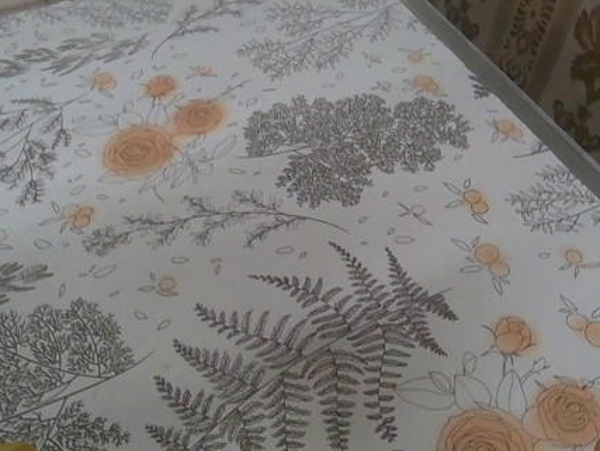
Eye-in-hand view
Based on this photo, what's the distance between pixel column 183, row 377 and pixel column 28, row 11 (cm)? 30.9
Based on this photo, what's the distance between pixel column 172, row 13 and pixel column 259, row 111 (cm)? 12.3
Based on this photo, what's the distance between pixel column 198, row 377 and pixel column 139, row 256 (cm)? 7.2
